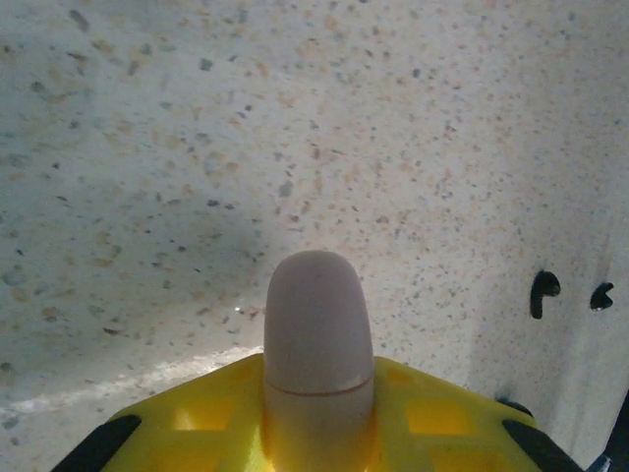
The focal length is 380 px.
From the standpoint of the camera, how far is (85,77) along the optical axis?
0.077 meters

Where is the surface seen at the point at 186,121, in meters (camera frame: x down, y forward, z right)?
(-0.027, 0.091, -0.030)

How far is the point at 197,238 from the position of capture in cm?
10.0

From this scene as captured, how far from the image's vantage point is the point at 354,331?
0.068m

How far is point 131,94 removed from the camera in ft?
0.270

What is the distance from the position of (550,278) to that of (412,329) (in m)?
0.121

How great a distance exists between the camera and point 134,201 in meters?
0.089

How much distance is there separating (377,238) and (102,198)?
0.091 m

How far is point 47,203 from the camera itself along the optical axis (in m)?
0.079

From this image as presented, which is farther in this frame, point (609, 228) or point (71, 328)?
point (609, 228)

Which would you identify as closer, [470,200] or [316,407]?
[316,407]

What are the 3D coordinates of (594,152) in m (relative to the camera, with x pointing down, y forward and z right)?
(-0.053, 0.241, 0.178)

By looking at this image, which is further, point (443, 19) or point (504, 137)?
point (504, 137)

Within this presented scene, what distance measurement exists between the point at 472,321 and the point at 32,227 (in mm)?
196

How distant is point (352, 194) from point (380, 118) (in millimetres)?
27

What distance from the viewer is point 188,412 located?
6.5 cm

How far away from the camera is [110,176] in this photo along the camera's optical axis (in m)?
0.084

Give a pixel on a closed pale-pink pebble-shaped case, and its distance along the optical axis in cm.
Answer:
(316, 334), 6.4 cm
